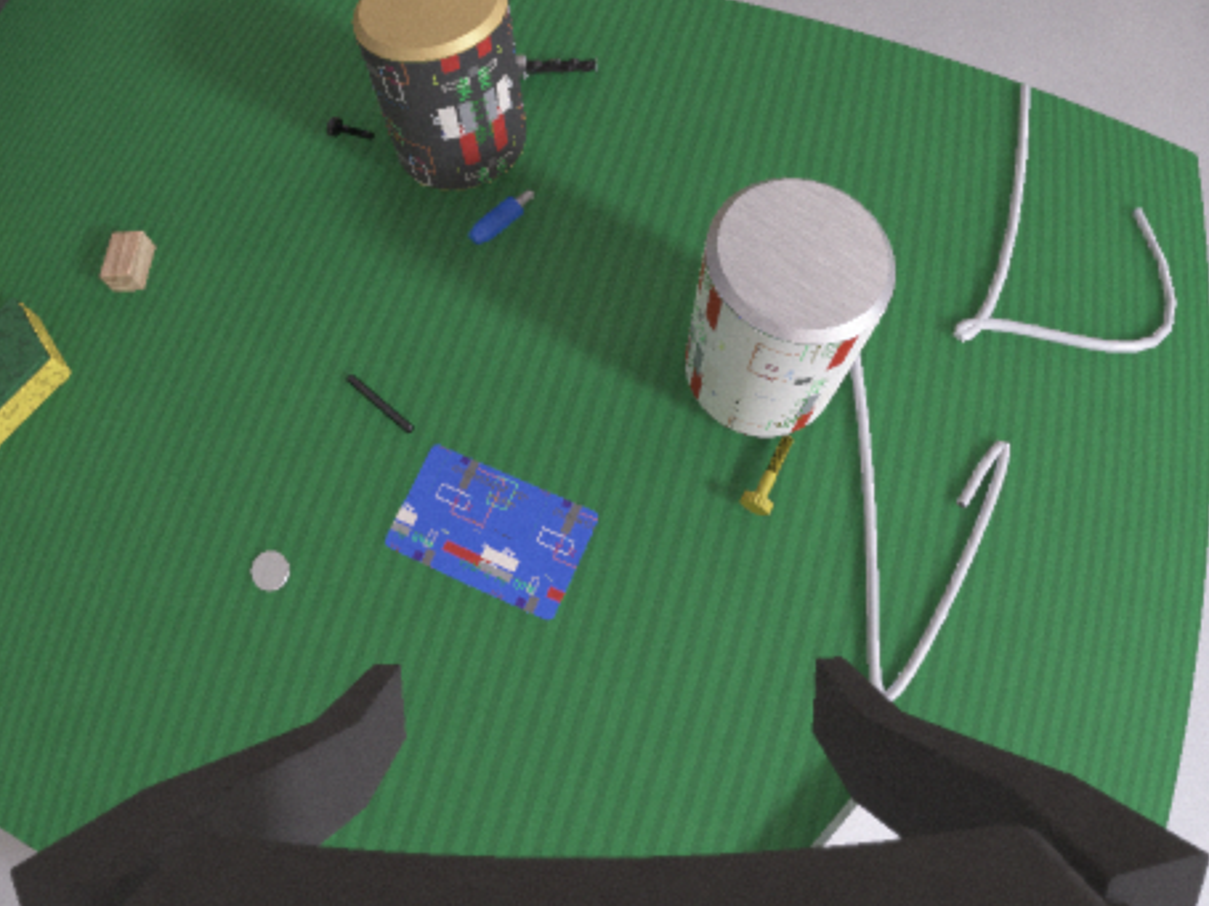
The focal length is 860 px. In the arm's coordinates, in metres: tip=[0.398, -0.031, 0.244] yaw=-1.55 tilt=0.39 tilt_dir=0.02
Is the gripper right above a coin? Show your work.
Coin: at (269, 569)
Going straight down, the gripper lands at: (609, 715)
Offset right in the picture ≈ -0.159 m
Offset up in the picture ≈ 0.065 m
Picture right, in the arm's axes = (cos(yaw), sin(yaw)) = (cos(-1.55), sin(-1.55)) = (0.021, -1.000)
Picture up, in the arm's axes = (-sin(yaw), cos(yaw)) = (1.000, 0.021)
Move = offset right * picture right + offset up * picture up = -0.159 * (0.021, -1.000) + 0.065 * (1.000, 0.021) = (0.062, 0.160) m
Goal = tip + move = (0.398, -0.031) + (0.062, 0.160) = (0.460, 0.129) m
Length of the move = sqrt(0.062^2 + 0.160^2) = 0.172 m
Lined up (within 0.02 m)? 0.172 >= 0.02, so no
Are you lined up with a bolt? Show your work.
Bolt: at (766, 482)
Going straight down, the gripper lands at: (609, 715)
Offset right in the picture ≈ 0.073 m
Offset up in the picture ≈ 0.103 m
Picture right, in the arm's axes = (cos(yaw), sin(yaw)) = (cos(-1.55), sin(-1.55)) = (0.021, -1.000)
Picture up, in the arm's axes = (-sin(yaw), cos(yaw)) = (1.000, 0.021)
Move = offset right * picture right + offset up * picture up = 0.073 * (0.021, -1.000) + 0.103 * (1.000, 0.021) = (0.105, -0.071) m
Goal = tip + move = (0.398, -0.031) + (0.105, -0.071) = (0.503, -0.102) m
Length of the move = sqrt(0.105^2 + (-0.071)^2) = 0.127 m
Lined up (within 0.02 m)? 0.127 >= 0.02, so no
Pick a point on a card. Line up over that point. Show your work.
Card: at (492, 532)
Going straight down, the gripper lands at: (609, 715)
Offset right in the picture ≈ -0.051 m
Offset up in the picture ≈ 0.084 m
Picture right, in the arm's axes = (cos(yaw), sin(yaw)) = (cos(-1.55), sin(-1.55)) = (0.021, -1.000)
Picture up, in the arm's axes = (-sin(yaw), cos(yaw)) = (1.000, 0.021)
Move = offset right * picture right + offset up * picture up = -0.051 * (0.021, -1.000) + 0.084 * (1.000, 0.021) = (0.083, 0.053) m
Goal = tip + move = (0.398, -0.031) + (0.083, 0.053) = (0.481, 0.022) m
Length of the move = sqrt(0.083^2 + 0.053^2) = 0.098 m
Lined up before the move (within 0.02 m)? 0.098 >= 0.02, so no
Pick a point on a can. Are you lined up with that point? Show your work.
Can: at (785, 304)
Going straight down, the gripper lands at: (609, 715)
Offset right in the picture ≈ 0.067 m
Offset up in the picture ≈ 0.140 m
Picture right, in the arm's axes = (cos(yaw), sin(yaw)) = (cos(-1.55), sin(-1.55)) = (0.021, -1.000)
Picture up, in the arm's axes = (-sin(yaw), cos(yaw)) = (1.000, 0.021)
Move = offset right * picture right + offset up * picture up = 0.067 * (0.021, -1.000) + 0.140 * (1.000, 0.021) = (0.141, -0.064) m
Goal = tip + move = (0.398, -0.031) + (0.141, -0.064) = (0.539, -0.095) m
Length of the move = sqrt(0.141^2 + (-0.064)^2) = 0.155 m
Lined up (within 0.02 m)? 0.155 >= 0.02, so no
